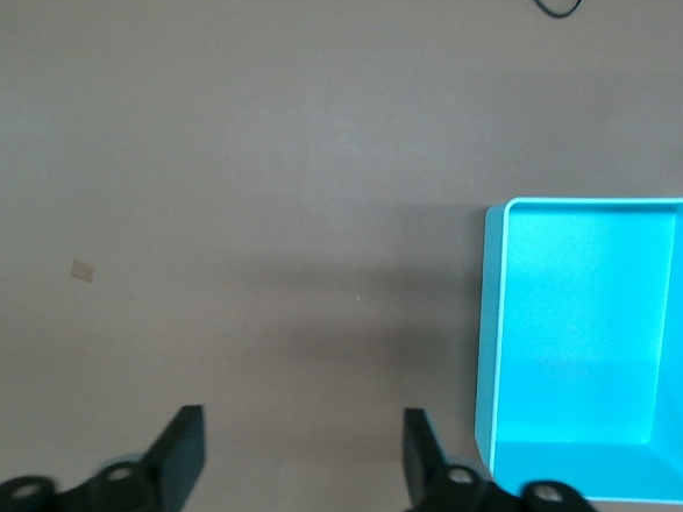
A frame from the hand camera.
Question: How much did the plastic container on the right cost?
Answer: The photo doesn't show its price, so I can't tell.

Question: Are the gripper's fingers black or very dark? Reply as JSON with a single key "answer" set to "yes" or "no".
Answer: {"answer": "yes"}

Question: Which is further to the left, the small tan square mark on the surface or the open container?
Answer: The small tan square mark

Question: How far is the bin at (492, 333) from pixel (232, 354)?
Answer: approx. 320 mm

